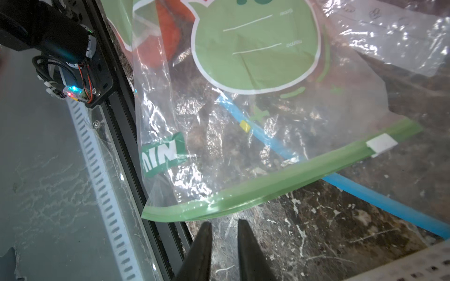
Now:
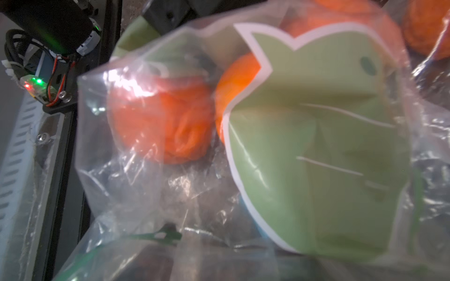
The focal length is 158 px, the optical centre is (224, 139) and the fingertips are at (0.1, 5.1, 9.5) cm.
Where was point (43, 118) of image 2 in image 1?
[89, 113]
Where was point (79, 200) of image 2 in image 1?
[136, 148]
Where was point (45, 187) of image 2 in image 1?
[114, 149]
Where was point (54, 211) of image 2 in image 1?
[126, 159]
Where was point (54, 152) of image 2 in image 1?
[107, 129]
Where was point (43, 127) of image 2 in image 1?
[92, 118]
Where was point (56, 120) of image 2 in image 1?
[98, 111]
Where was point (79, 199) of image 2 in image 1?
[136, 148]
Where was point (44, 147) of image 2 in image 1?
[101, 129]
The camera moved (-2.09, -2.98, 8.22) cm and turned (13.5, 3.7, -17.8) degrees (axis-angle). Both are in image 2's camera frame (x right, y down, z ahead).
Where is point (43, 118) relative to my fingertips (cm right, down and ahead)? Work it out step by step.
Match in image 1: (89, 113)
Lens distortion: small
Without the rotation = (89, 113) rotated by (-13.5, -3.7, 17.8) degrees = (86, 107)
Shift in x = 86 - 43 = 43 px
Pixels from centre = 86 - 224 = -138 px
Depth = (focal length * move right - pixels from centre * move ahead) / shift = (158 * (-2.09) - (-138) * 8.22) / 43 = (-330.22 - (-1134.36)) / 43 = 804.14 / 43 = 18.7 cm
Right of the camera ≈ -21.6 cm
Down from the camera ≈ -2.3 cm
From the fingertips = (right, down, depth) - fingertips = (-21.6, -2.3, 18.7) - (0.1, 5.1, 9.5) = (-21.7, -7.4, 9.2) cm
If I closed now, would that point be between the fingertips? no
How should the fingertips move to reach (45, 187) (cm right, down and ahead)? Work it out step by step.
Match in image 1: (114, 149)
Lens distortion: small
Without the rotation = (114, 149) rotated by (-13.5, -3.7, 17.8) degrees = (93, 149)
Shift in x = 93 - 45 = 48 px
Pixels from centre = 93 - 224 = -131 px
Depth = (focal length * move right - pixels from centre * move ahead) / shift = (158 * (-2.09) - (-131) * 8.22) / 48 = (-330.22 - (-1076.82)) / 48 = 746.6 / 48 = 15.6 cm
Right of the camera ≈ -17.8 cm
Down from the camera ≈ 4.4 cm
From the fingertips = (right, down, depth) - fingertips = (-17.8, 4.4, 15.6) - (0.1, 5.1, 9.5) = (-17.9, -0.7, 6.1) cm
If I closed now, would that point be between the fingertips? no
